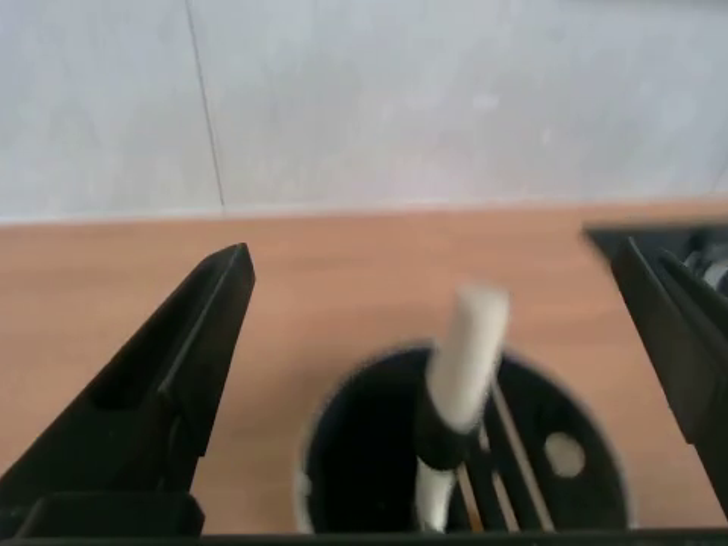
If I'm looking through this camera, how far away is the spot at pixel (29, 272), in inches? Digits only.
20.8
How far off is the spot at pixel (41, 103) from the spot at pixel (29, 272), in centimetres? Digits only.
19.2
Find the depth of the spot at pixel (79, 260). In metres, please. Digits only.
0.549
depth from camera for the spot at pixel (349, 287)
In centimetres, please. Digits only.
54.5
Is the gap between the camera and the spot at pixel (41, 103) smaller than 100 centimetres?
Yes.
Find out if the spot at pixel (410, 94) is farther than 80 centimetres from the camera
No.
